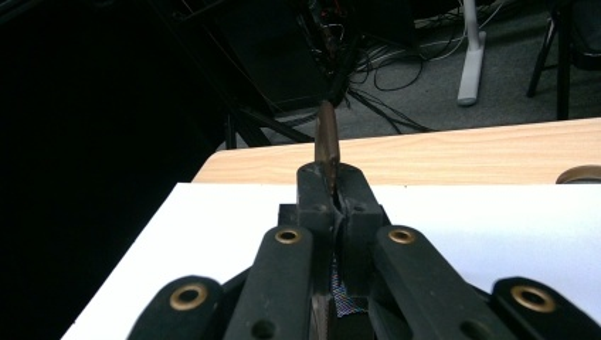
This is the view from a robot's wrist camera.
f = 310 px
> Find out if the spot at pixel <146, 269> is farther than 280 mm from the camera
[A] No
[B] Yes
[B]
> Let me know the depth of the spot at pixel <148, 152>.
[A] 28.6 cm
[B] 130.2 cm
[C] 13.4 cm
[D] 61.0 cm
[B]
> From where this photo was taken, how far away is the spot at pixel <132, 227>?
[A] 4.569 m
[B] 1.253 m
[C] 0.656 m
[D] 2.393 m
[B]
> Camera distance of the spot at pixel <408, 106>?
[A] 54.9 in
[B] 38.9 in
[A]
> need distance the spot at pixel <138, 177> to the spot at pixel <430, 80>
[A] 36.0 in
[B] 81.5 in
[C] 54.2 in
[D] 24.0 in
[C]
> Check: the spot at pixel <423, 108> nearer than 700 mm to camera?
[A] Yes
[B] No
[B]
